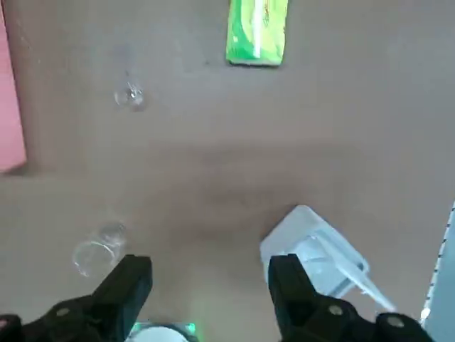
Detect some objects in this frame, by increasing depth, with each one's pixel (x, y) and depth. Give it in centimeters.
1. green snack packet: [256, 30], 43.0 cm
2. pink box: [12, 147], 50.8 cm
3. small clear glass object: [131, 95], 52.5 cm
4. white plastic container: [333, 266], 57.8 cm
5. small clear glass object: [97, 256], 62.0 cm

